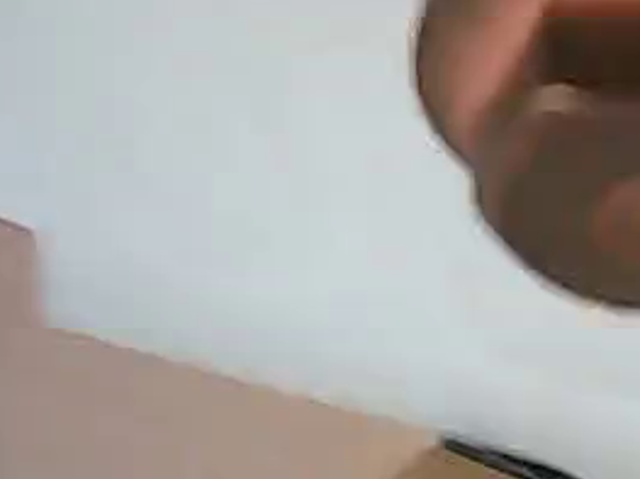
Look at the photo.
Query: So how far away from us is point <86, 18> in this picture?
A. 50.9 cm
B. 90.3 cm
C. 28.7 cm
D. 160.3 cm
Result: C
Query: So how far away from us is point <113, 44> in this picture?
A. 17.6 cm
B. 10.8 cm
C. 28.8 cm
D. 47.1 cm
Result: C
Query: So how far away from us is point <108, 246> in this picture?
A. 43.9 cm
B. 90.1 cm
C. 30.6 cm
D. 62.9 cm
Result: C
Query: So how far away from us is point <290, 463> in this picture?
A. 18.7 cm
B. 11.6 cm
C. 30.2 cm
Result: C
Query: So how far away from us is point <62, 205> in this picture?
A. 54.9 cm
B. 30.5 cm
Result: B
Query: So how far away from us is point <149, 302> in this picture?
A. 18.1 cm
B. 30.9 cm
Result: B
